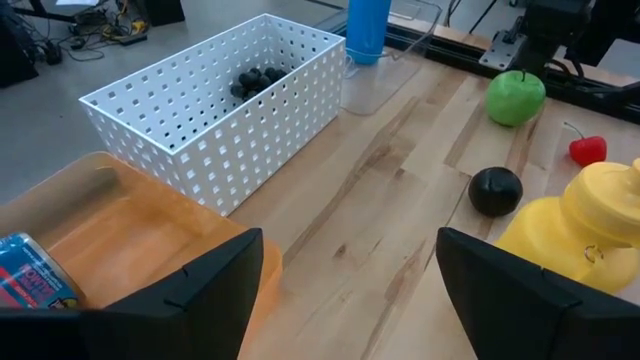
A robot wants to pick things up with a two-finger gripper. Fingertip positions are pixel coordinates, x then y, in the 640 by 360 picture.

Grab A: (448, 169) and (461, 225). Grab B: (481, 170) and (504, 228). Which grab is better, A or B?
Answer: B

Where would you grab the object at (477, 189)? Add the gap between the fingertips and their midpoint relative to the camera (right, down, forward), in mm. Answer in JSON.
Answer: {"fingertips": [[460, 180], [523, 214]], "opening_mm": 77, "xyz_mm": [200, 16, 384]}

